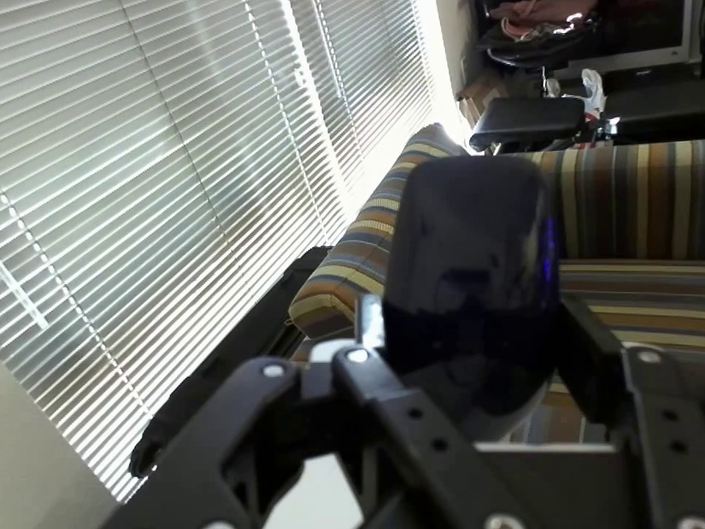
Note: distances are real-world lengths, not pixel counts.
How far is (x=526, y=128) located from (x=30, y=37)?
1557 mm

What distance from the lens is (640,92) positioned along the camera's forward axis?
1.913m

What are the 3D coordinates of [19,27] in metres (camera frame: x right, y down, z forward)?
(-0.512, -0.365, 0.853)

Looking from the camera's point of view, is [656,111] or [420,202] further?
[656,111]

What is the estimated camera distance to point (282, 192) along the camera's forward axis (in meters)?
1.434

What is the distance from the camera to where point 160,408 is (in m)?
1.091

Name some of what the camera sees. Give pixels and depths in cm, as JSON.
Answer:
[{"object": "bowl", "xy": [468, 242], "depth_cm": 14.4}]

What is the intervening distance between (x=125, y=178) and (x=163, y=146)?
0.112m

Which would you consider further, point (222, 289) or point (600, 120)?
point (600, 120)

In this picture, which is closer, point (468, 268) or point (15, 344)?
point (468, 268)

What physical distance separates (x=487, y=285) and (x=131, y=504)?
9.7 cm

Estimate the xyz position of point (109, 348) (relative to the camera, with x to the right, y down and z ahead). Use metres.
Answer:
(-0.447, 0.155, 1.013)

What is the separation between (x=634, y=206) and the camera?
1.084 m

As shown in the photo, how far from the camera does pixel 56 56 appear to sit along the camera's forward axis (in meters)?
0.902

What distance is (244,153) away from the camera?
4.278 feet

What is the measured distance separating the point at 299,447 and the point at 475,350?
0.180 ft

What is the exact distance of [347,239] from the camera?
0.863 meters

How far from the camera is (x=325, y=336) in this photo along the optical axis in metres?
0.766
